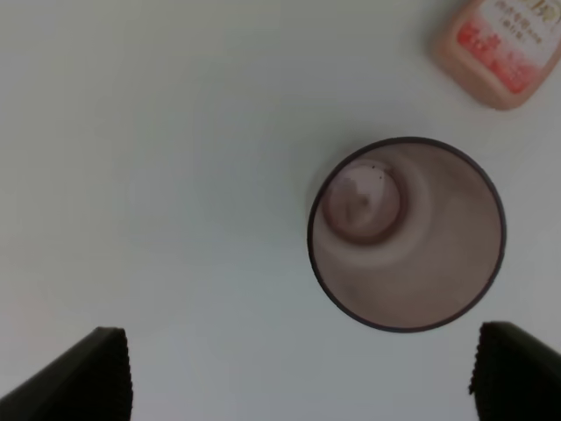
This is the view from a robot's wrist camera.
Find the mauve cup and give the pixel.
[405, 231]
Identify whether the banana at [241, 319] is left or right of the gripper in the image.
not visible
